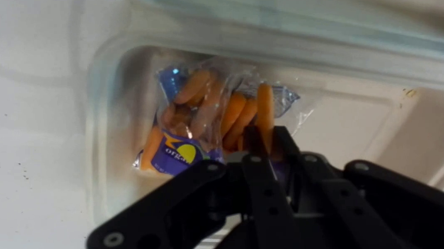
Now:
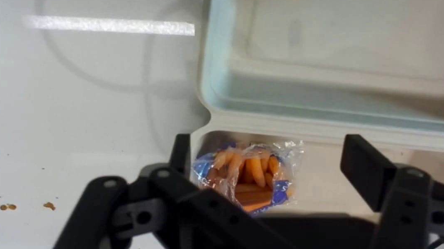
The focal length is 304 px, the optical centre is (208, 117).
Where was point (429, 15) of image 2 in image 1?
out of view
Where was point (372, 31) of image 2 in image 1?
out of view
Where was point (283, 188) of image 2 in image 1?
hidden
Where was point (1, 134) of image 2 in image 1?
out of view
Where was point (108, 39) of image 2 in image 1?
out of view
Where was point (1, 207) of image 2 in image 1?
out of view
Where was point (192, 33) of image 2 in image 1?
out of view
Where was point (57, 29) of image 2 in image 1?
out of view
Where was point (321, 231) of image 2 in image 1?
on the gripper
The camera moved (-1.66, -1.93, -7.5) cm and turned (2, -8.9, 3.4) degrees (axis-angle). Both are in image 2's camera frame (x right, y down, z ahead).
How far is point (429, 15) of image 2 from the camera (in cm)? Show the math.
In image 1: out of view, so can't triangulate
Depth ≈ 21.2 cm
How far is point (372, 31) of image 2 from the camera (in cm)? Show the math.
In image 1: out of view, so can't triangulate
Depth ≈ 21.7 cm
